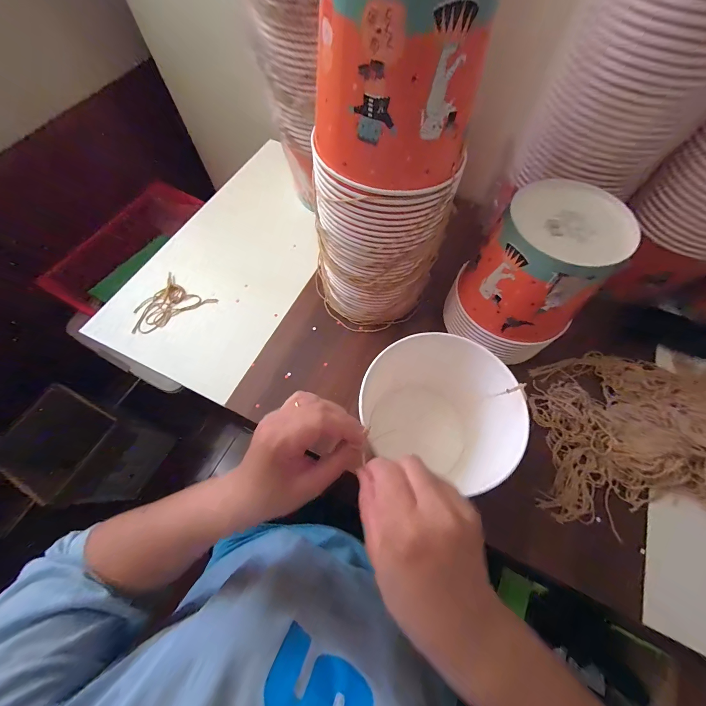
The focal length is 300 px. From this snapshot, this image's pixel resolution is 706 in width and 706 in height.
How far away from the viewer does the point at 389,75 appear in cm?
21.8

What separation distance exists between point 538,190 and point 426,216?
139mm

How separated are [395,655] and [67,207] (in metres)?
1.20

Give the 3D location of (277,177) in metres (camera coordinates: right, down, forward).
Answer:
(-0.165, -0.386, 0.655)

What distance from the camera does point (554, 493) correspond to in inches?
15.24

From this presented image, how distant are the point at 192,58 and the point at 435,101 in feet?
3.34

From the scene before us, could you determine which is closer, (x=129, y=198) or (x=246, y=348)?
(x=246, y=348)

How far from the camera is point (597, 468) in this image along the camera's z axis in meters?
0.39

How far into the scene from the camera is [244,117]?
1.01m

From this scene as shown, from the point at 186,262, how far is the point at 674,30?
2.213 ft

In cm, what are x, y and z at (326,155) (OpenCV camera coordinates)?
(-2.6, -19.6, 29.6)

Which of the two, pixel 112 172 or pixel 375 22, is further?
pixel 112 172

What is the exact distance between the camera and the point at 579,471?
395mm

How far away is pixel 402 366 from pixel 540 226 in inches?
8.43

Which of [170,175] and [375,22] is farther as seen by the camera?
[170,175]

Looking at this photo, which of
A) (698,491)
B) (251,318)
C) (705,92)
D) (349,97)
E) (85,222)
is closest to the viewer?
(349,97)

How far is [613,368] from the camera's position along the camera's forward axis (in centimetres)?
44.4

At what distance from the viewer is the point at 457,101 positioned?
0.787 ft

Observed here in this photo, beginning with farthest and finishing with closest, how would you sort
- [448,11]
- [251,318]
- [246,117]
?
[246,117] → [251,318] → [448,11]

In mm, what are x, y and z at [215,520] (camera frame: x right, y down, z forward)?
(-116, 141, 250)

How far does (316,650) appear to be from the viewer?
0.766 ft

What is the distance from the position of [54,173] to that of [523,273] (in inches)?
43.42

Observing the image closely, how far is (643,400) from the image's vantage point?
414 mm
